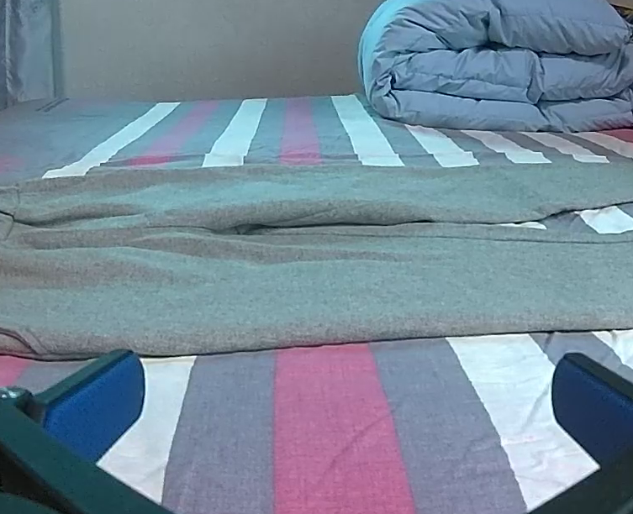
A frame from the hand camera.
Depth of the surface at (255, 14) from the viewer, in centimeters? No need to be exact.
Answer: 176 centimeters
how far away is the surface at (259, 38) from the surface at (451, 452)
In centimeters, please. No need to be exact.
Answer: 170 centimeters
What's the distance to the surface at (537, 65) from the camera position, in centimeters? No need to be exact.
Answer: 103 centimeters
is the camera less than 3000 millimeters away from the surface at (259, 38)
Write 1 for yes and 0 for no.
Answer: 1
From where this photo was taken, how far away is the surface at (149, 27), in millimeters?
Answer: 1729 millimeters
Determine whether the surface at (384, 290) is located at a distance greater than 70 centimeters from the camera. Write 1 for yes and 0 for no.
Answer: 0
